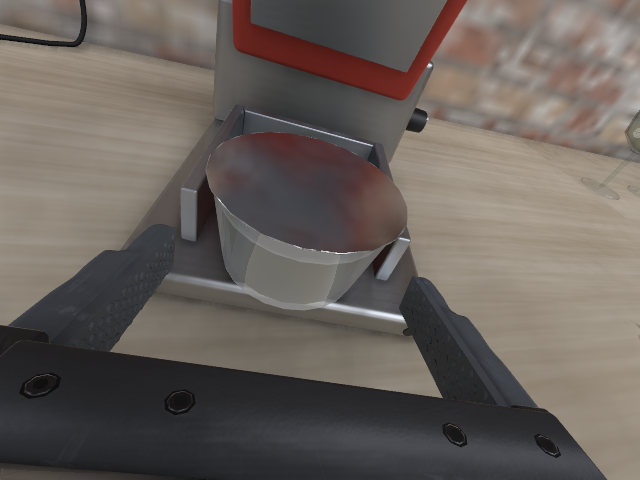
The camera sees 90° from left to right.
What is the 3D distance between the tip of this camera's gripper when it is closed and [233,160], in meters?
0.071

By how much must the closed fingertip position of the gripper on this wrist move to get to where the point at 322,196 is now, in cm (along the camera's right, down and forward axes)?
(1.2, -3.8, 1.8)

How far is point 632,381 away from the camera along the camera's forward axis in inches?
9.64

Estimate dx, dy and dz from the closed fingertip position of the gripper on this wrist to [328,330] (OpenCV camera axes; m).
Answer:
(0.016, 0.043, 0.053)

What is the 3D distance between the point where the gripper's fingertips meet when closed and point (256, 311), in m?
0.065

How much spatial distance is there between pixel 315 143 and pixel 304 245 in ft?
0.339

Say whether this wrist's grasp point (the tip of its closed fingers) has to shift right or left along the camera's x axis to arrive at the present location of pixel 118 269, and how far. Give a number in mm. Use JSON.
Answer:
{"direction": "left", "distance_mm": 52}

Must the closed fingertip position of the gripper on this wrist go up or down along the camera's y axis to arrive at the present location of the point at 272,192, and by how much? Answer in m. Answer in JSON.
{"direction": "up", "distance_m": 0.039}

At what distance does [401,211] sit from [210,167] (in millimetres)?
105

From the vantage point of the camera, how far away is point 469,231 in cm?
34.6

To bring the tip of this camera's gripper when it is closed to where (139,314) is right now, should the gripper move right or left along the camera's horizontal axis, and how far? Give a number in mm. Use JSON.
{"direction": "left", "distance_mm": 90}

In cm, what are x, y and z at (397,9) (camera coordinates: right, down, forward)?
(5.3, -15.8, 21.8)

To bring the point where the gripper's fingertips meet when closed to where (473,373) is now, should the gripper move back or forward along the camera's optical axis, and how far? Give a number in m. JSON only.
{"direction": "back", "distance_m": 0.050}

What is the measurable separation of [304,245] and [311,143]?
0.102m

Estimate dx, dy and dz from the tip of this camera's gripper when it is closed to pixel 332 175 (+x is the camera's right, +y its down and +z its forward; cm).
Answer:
(1.8, -5.3, 3.8)

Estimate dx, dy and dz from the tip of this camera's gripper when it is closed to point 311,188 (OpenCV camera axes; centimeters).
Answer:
(0.6, -4.3, 2.1)

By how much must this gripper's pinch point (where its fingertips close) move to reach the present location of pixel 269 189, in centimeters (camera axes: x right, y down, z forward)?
(-1.5, -4.0, 1.0)

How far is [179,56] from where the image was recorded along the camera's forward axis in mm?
481

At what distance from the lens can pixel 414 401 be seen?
0.066 metres

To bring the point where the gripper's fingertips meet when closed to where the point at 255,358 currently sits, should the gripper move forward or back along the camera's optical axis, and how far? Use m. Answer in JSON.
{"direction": "forward", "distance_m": 0.027}
